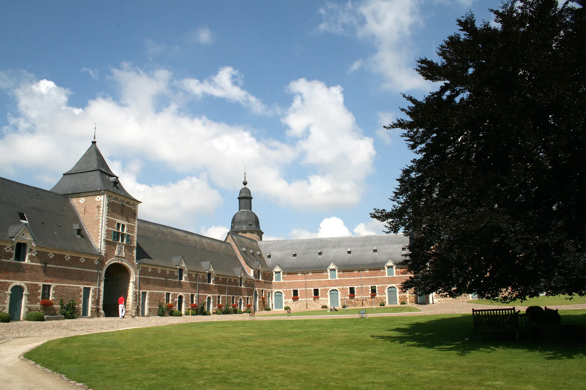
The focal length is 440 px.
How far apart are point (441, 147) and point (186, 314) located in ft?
92.4

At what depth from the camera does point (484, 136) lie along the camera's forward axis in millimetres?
13172

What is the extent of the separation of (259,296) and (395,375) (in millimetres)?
41625

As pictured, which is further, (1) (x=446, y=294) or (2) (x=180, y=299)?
(2) (x=180, y=299)

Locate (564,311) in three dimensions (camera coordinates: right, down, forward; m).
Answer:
(13.78, 5.91, 22.56)

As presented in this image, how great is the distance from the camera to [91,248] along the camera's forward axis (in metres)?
27.8

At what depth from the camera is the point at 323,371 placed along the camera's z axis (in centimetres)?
943

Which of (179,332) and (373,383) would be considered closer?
(373,383)

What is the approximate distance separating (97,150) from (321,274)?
29.3 metres

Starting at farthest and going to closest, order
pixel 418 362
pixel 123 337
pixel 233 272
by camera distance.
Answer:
pixel 233 272
pixel 123 337
pixel 418 362

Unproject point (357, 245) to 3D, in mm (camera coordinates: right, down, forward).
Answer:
(7784, 6107, 53562)

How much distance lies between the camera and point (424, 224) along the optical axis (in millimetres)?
13242

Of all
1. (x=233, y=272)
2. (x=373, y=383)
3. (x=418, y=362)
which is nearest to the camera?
(x=373, y=383)

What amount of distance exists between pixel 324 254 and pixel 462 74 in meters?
41.8

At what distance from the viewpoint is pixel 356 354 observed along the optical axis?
1166 centimetres

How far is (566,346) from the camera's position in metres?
11.7

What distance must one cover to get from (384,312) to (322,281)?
1940 cm

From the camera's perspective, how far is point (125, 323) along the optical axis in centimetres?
2291

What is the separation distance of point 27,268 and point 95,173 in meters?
8.45

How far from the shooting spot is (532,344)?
486 inches

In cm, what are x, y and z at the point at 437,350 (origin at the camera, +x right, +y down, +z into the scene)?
(394, 422, 1209)

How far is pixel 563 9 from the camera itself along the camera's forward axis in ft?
42.6

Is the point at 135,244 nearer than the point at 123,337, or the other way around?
the point at 123,337
